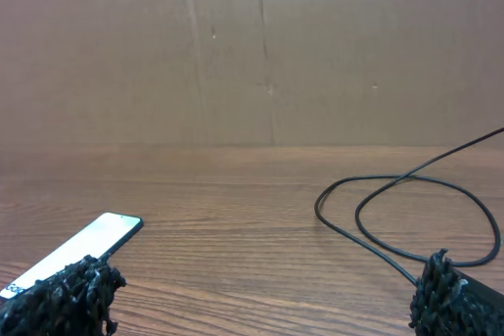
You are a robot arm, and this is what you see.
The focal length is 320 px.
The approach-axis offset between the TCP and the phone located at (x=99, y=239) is 26 cm.
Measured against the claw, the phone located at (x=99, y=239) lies left.
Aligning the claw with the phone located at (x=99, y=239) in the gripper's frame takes 22 cm left and 20 cm down.
